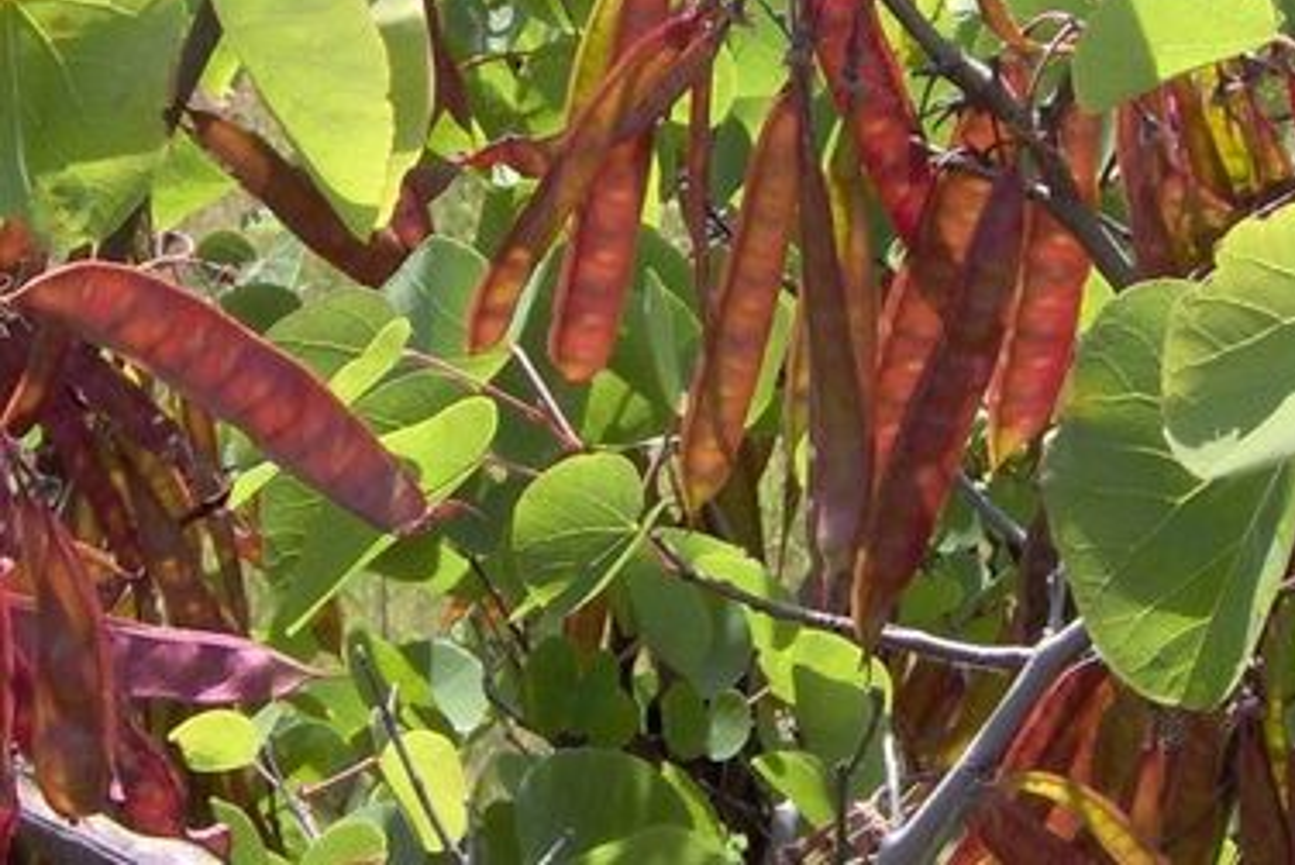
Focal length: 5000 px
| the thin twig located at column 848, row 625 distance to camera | 0.929 meters |
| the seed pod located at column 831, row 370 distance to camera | 0.808 meters |
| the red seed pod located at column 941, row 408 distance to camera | 0.818 meters |
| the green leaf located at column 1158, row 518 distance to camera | 0.787 meters |
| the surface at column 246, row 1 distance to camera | 0.737 meters |
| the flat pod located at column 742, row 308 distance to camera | 0.838 meters |
